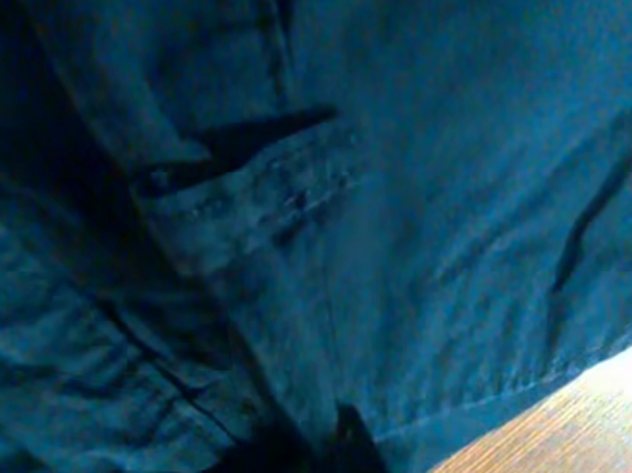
(1) Could you check if the sewn hem at (547, 390) is closer to the camera than 23 centimetres? Reply YES or NO.
Solution: YES
(2) From where the camera is, is point (416, 461) the more distant one compared to point (137, 67)? Reply YES or NO.
Solution: YES
(3) What distance is there between the sewn hem at (547, 390) and point (404, 145)? A rough figure will do. Write numbers in words.
Solution: eight centimetres
